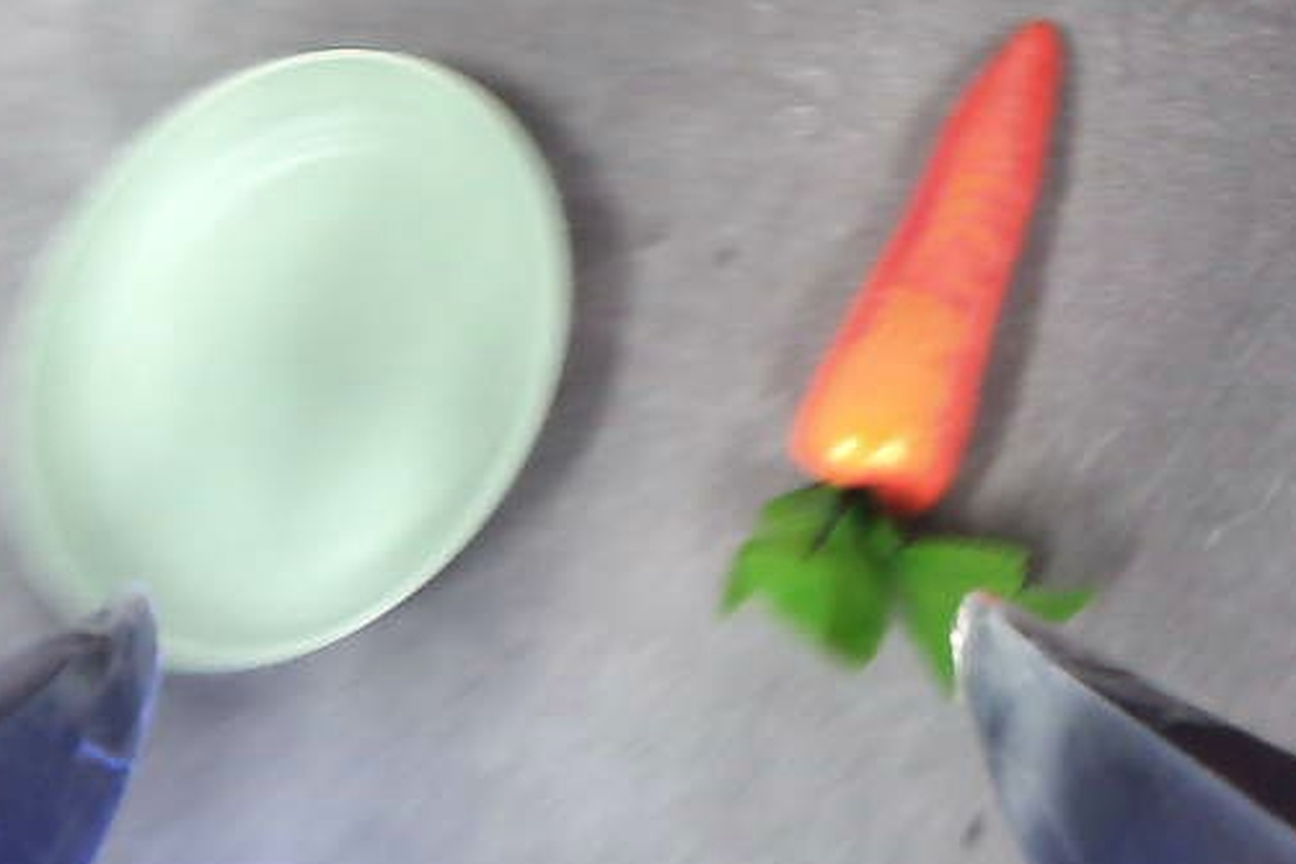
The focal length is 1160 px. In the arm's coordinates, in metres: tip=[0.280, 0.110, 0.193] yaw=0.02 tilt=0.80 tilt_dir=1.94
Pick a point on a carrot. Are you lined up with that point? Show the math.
Carrot: at (932, 291)
Spot straight below the gripper: (805, 755)
Error right in the picture ≈ 0.044 m
Error up in the picture ≈ 0.105 m
Picture right, in the arm's axes = (cos(yaw), sin(yaw)) = (cos(0.02), sin(0.02)) = (1.000, 0.020)
Picture up, in the arm's axes = (-sin(yaw), cos(yaw)) = (-0.020, 1.000)
Move = error right * picture right + error up * picture up = 0.044 * (1.000, 0.020) + 0.105 * (-0.020, 1.000) = (0.042, 0.106) m
New position = tip + move = (0.280, 0.110) + (0.042, 0.106) = (0.322, 0.216) m
Length of the move = sqrt(0.042^2 + 0.106^2) = 0.114 m
Lined up (within 0.02 m)? 0.114 >= 0.02, so no
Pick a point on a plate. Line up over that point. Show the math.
Plate: at (288, 345)
Spot straight below the gripper: (805, 755)
Error right in the picture ≈ -0.161 m
Error up in the picture ≈ 0.133 m
Picture right, in the arm's axes = (cos(yaw), sin(yaw)) = (cos(0.02), sin(0.02)) = (1.000, 0.020)
Picture up, in the arm's axes = (-sin(yaw), cos(yaw)) = (-0.020, 1.000)
Move = error right * picture right + error up * picture up = -0.161 * (1.000, 0.020) + 0.133 * (-0.020, 1.000) = (-0.164, 0.130) m
New position = tip + move = (0.280, 0.110) + (-0.164, 0.130) = (0.116, 0.240) m
Length of the move = sqrt((-0.164)^2 + 0.130^2) = 0.209 m
Lined up before moving (within 0.02 m)? 0.209 >= 0.02, so no
